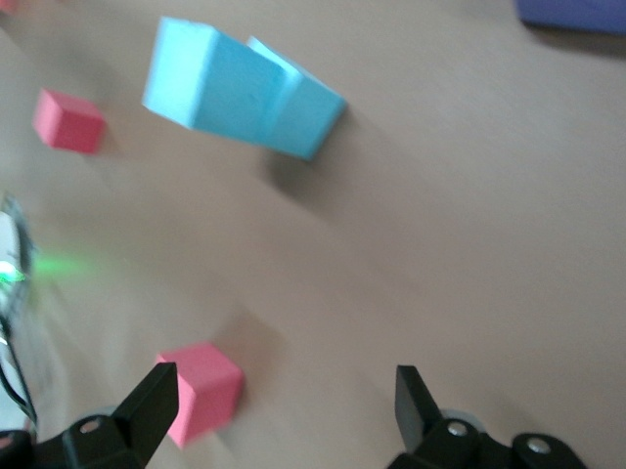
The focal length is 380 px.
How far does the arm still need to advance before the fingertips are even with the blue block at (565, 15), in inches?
In the gripper's forward direction, the gap from the tips to the blue block at (565, 15) measures 2.6 inches.
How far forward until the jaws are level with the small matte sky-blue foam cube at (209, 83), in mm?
For the fingertips to be even with the small matte sky-blue foam cube at (209, 83), the arm must advance 85 millimetres.
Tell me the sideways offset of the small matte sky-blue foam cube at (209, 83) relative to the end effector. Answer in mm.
The side offset from the fingertips to the small matte sky-blue foam cube at (209, 83) works out to 53 millimetres left.
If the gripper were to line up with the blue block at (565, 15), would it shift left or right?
The side of the gripper that the blue block at (565, 15) is on is the right.
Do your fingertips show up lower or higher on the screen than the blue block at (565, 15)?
The fingertips are lower in the 2D image.
